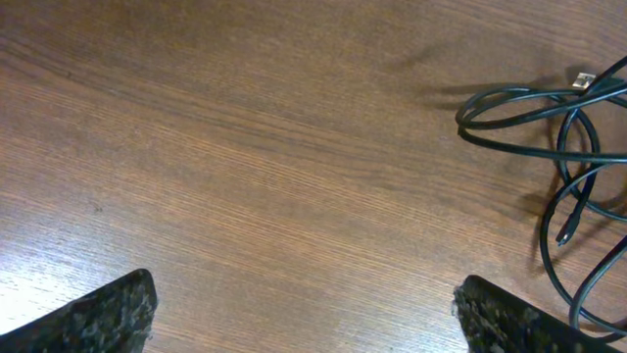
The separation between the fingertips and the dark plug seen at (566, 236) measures 295 mm.
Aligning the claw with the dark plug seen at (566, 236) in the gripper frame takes 227 mm right and 100 mm down.
